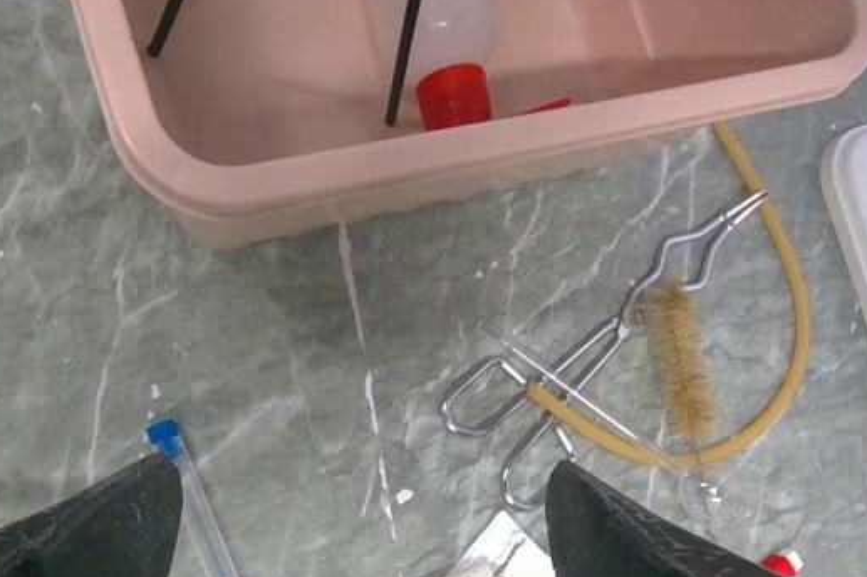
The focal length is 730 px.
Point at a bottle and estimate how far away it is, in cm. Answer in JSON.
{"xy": [453, 39], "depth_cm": 34.7}
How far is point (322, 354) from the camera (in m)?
0.35
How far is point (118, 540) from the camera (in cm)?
11.5
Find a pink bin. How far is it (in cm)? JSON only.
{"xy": [252, 138], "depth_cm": 35.2}
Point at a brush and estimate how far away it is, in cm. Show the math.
Pixel: (676, 349)
Edge pixels: (664, 290), (697, 446)
Apparent size = √((697 − 664)² + (446 − 290)²) = 159 px
Real size ≈ 8.9 cm
Depth = focal length × real size ÷ apparent size = 730 × 8.9 ÷ 159 = 40.9 cm
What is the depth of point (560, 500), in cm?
13.7
